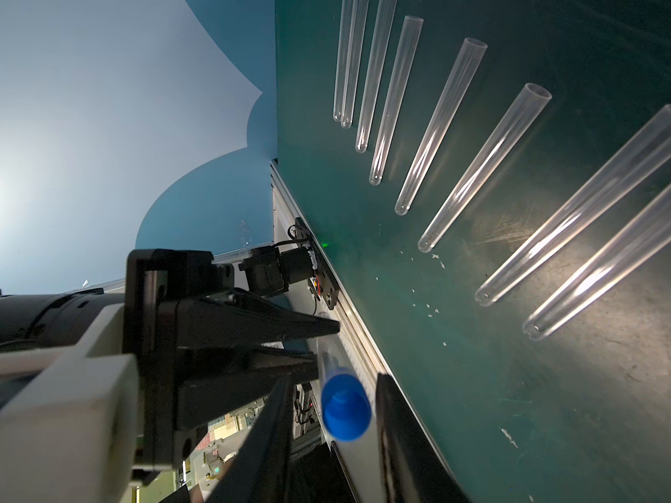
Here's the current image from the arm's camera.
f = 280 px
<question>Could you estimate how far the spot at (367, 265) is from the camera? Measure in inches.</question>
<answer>15.5 inches.</answer>
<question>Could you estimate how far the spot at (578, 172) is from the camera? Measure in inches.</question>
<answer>6.1 inches.</answer>
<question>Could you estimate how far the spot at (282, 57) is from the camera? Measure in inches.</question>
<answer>19.9 inches.</answer>
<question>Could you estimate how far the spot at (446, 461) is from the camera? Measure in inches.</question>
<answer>13.0 inches.</answer>
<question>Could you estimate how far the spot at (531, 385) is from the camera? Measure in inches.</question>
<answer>8.4 inches.</answer>
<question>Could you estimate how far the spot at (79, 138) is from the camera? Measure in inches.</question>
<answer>20.6 inches.</answer>
